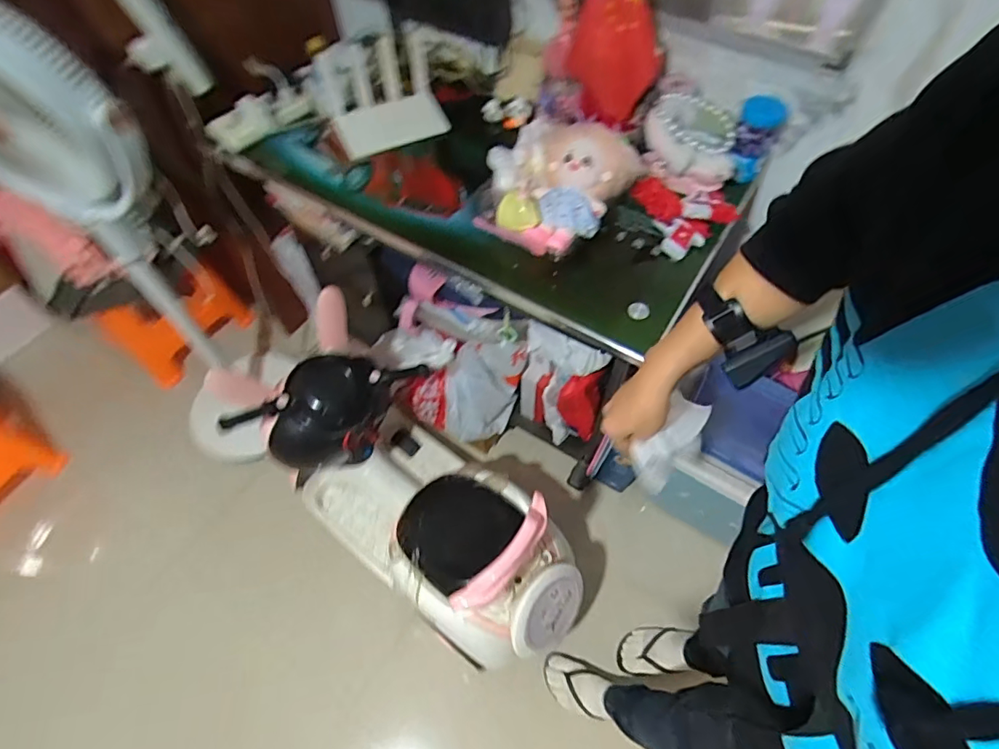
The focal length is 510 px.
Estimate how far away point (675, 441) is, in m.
0.62
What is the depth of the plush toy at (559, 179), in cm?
85.3
